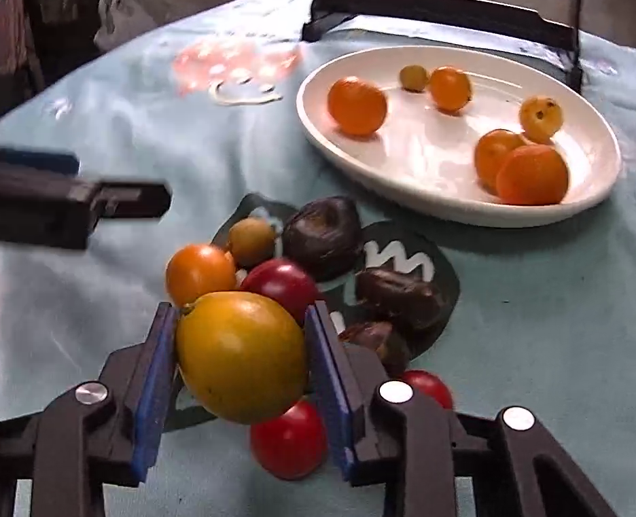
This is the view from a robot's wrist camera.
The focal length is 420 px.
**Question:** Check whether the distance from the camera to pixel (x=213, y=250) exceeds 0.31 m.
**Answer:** no

